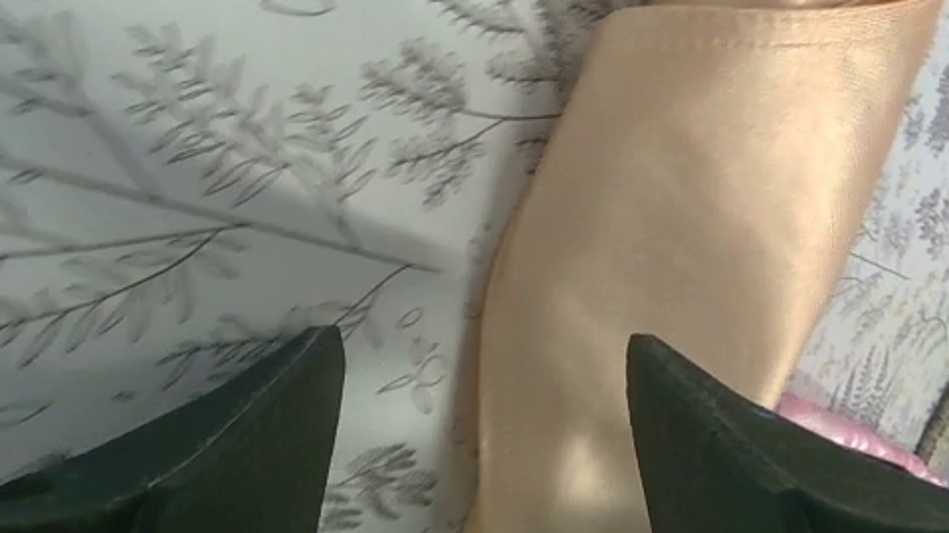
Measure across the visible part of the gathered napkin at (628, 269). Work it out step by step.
Actual size ≈ 7.6 cm
Edge pixels: (513, 216), (800, 349)
Size in the image = sqrt((800 - 513)^2 + (349 - 216)^2) = 316 px
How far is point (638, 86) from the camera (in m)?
0.155
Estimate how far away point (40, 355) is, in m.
0.115
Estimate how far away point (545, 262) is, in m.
0.170
